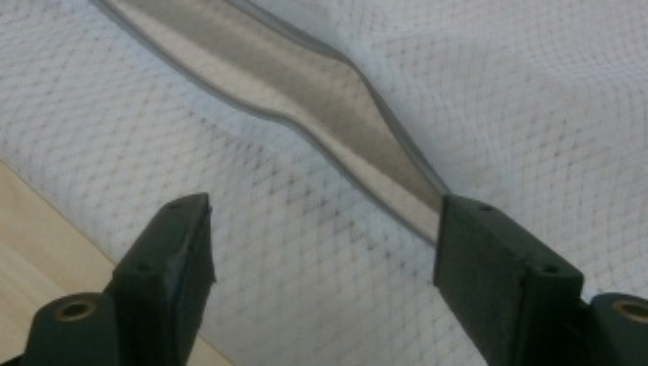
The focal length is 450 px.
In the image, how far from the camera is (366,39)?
214mm

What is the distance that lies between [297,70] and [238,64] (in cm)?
2.8

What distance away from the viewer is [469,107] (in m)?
0.213

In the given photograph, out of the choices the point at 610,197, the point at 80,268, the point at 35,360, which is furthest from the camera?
the point at 610,197

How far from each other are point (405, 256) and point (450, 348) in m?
0.036

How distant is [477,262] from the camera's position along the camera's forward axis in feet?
0.294

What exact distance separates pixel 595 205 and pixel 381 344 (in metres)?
0.118

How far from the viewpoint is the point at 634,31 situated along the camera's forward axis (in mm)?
254

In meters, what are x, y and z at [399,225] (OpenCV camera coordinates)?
(0.029, 0.017, 0.177)

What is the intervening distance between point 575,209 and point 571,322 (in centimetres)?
14.5

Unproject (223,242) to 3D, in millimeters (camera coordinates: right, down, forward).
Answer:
(-38, 22, 164)

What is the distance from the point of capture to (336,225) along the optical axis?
0.172m

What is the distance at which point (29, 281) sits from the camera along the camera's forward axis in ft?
0.468

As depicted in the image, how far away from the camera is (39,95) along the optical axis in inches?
6.80

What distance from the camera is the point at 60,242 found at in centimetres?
15.0

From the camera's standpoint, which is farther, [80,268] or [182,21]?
[182,21]

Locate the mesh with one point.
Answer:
(311, 256)

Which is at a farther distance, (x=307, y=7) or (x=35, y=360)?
(x=307, y=7)
